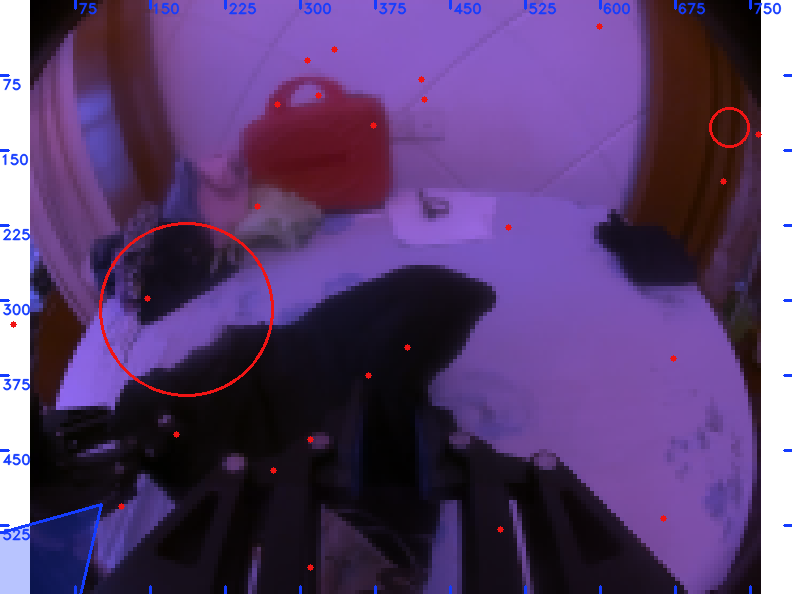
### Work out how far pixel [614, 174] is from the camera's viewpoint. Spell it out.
Five hundred fifty-six millimetres

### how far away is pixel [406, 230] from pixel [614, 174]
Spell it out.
Six hundred eighty-three millimetres

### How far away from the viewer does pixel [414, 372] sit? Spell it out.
Ninety-seven millimetres

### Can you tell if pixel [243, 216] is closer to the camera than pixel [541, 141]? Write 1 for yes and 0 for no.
1

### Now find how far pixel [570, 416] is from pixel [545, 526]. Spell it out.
Two hundred forty-four millimetres

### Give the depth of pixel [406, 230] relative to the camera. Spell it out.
Four hundred sixty-four millimetres

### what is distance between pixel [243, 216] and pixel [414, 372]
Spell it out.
Five hundred one millimetres

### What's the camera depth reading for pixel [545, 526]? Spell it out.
Forty-three millimetres

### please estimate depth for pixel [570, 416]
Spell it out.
Two hundred thirty millimetres

